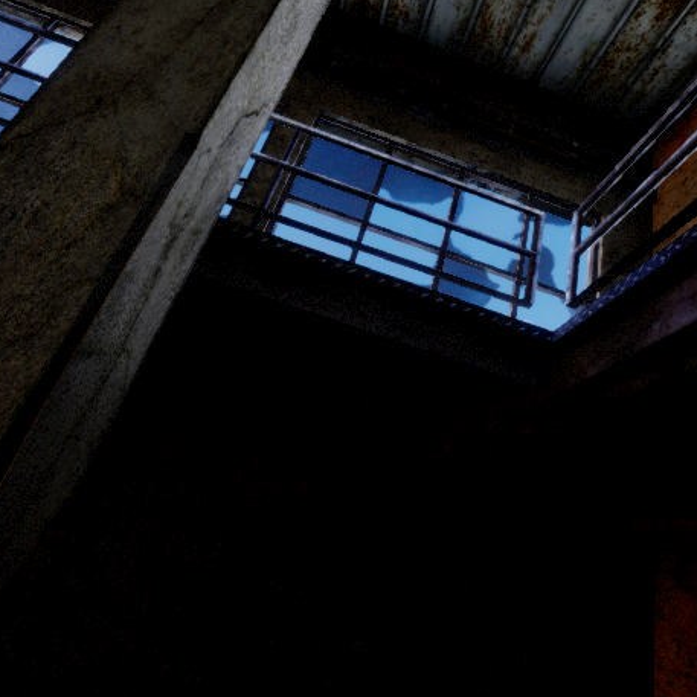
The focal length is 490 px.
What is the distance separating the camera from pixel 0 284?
1.24m

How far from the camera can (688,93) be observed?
1680 mm

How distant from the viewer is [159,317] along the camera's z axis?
1699mm

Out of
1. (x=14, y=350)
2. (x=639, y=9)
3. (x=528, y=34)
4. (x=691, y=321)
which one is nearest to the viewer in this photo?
(x=14, y=350)

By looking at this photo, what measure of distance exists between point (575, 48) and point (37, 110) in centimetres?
679

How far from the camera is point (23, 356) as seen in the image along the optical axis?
1.19 metres

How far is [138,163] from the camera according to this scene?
1432 millimetres

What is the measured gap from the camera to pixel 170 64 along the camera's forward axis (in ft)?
5.23

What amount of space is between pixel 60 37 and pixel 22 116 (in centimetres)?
126

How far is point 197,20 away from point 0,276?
1.10 meters

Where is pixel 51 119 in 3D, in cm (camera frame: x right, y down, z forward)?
(-84, -66, 144)

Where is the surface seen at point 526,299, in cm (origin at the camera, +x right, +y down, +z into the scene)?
(84, -23, 221)

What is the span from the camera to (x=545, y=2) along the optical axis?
5689 mm

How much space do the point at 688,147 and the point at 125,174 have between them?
5.97 ft

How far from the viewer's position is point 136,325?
1.53m

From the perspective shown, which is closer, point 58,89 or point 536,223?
point 58,89

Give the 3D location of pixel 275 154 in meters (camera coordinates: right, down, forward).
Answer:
(-0.78, -2.15, 5.40)

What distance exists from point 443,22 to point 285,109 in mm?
2554

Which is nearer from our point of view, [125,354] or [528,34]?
[125,354]

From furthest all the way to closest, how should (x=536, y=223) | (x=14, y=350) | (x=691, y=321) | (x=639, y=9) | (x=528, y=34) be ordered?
(x=528, y=34)
(x=639, y=9)
(x=536, y=223)
(x=691, y=321)
(x=14, y=350)

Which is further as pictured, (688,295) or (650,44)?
(650,44)

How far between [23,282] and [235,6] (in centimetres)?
124

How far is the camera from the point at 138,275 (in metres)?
1.42
